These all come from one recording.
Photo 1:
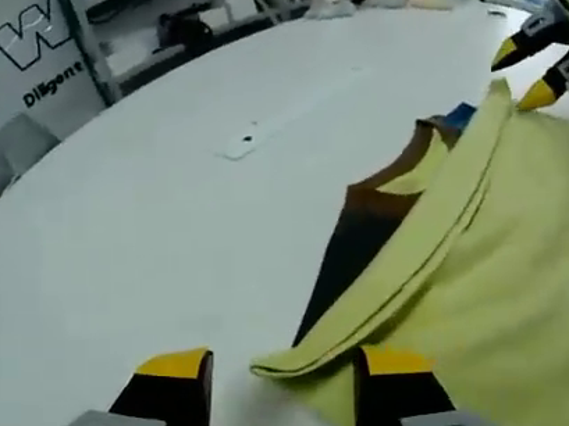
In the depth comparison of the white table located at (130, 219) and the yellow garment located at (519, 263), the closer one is the yellow garment.
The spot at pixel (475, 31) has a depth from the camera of 54 cm.
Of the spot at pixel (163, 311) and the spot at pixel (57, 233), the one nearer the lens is the spot at pixel (163, 311).
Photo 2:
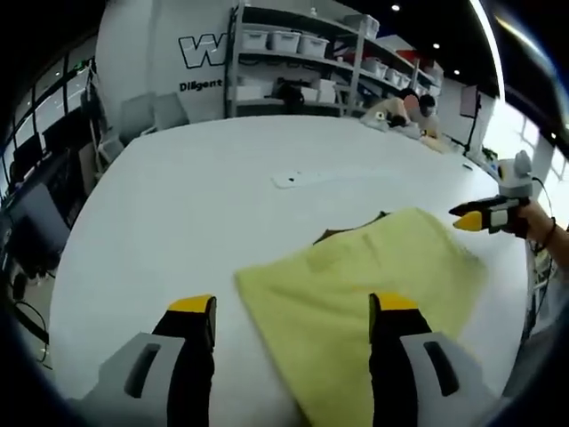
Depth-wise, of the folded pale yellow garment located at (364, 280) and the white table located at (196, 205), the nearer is the folded pale yellow garment.
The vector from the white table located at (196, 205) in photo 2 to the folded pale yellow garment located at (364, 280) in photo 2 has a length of 26 cm.
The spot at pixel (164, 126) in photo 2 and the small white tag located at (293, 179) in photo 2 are 164 cm apart.
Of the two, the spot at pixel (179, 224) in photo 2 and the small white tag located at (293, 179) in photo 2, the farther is the small white tag located at (293, 179) in photo 2.
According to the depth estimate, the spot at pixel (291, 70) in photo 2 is 206 cm from the camera.
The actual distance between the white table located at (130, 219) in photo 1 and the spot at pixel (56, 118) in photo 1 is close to 222 cm.
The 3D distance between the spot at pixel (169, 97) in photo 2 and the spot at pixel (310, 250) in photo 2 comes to 192 cm.
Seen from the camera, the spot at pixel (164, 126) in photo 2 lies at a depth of 130 cm.
